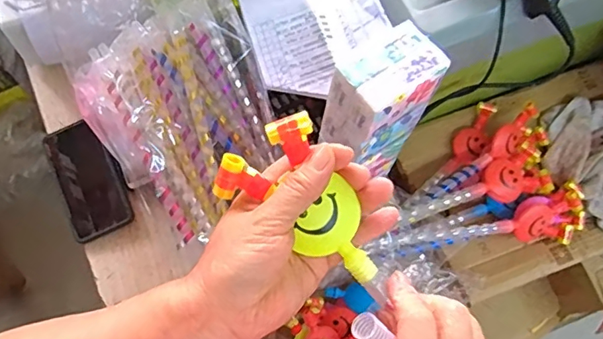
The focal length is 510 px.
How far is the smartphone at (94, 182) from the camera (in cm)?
61.3
